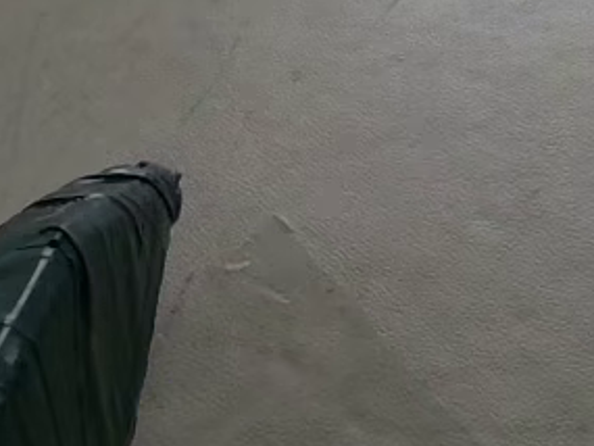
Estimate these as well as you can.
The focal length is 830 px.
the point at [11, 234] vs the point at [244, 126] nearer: the point at [11, 234]
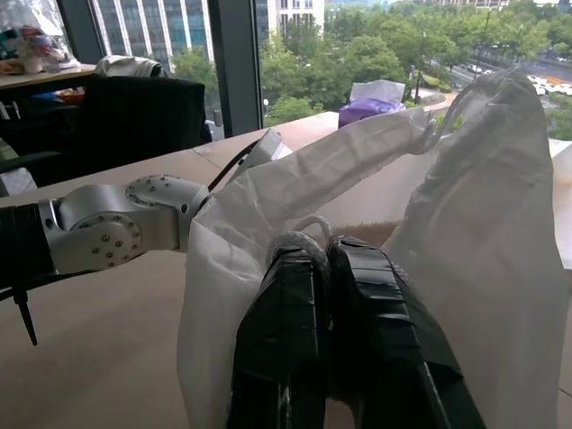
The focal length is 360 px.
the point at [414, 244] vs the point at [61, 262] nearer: the point at [414, 244]
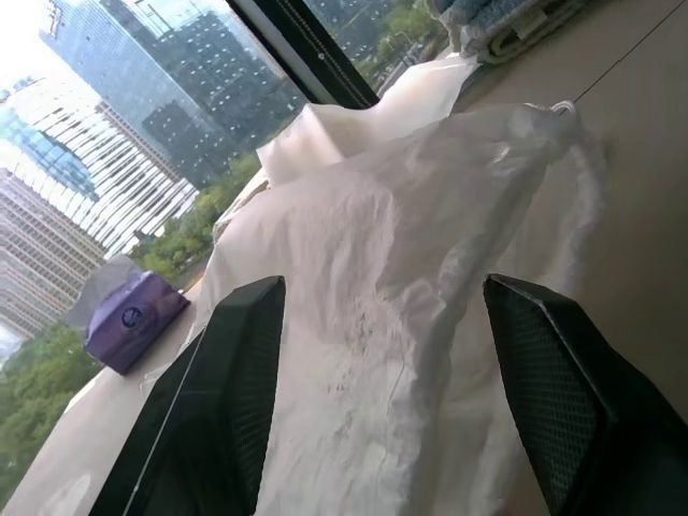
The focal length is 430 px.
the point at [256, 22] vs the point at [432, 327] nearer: the point at [432, 327]
